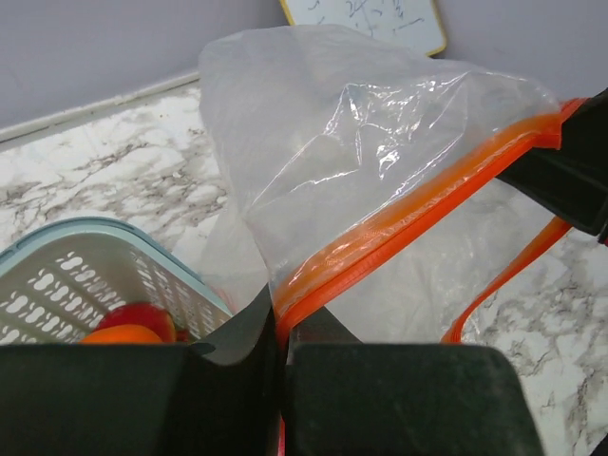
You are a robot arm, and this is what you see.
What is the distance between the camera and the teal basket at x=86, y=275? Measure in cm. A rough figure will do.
31 cm
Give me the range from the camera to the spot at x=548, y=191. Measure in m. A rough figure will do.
0.20 m
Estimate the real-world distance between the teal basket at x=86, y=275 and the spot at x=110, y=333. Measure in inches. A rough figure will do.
2 in
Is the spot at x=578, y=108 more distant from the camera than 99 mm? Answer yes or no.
Yes
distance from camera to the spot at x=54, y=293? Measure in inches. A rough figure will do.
11 in
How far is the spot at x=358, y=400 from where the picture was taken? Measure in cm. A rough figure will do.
3 cm
